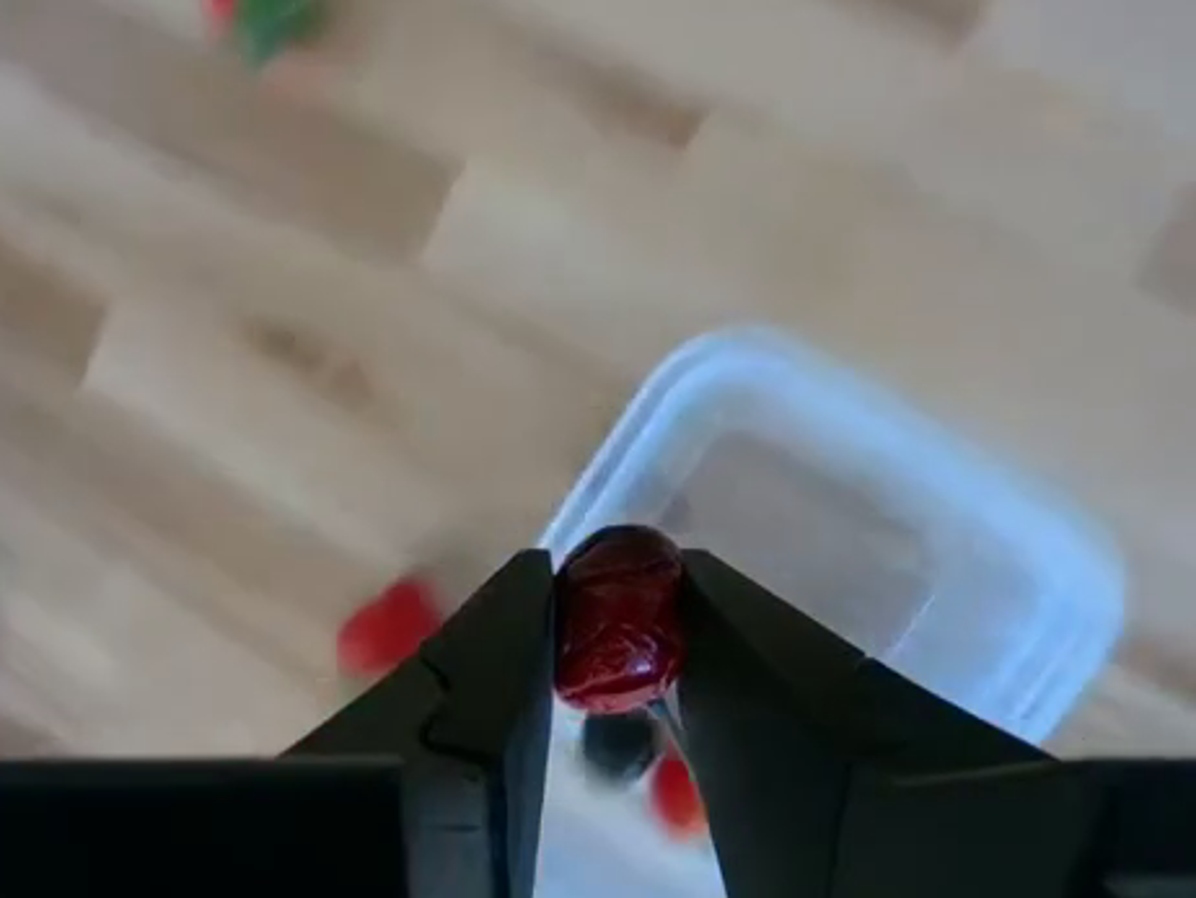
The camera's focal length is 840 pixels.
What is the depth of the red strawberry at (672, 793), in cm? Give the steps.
Physical size ~ 2.7 cm
Edges: (660, 763), (691, 837)
Apparent size = sqrt((691 - 660)**2 + (837 - 763)**2) = 80 px
Distance = focal length * physical size / apparent size = 840 * 2.7 / 80 = 28.4 cm
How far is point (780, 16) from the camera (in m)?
0.24
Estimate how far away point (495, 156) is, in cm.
26.2
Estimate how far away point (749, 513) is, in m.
0.25
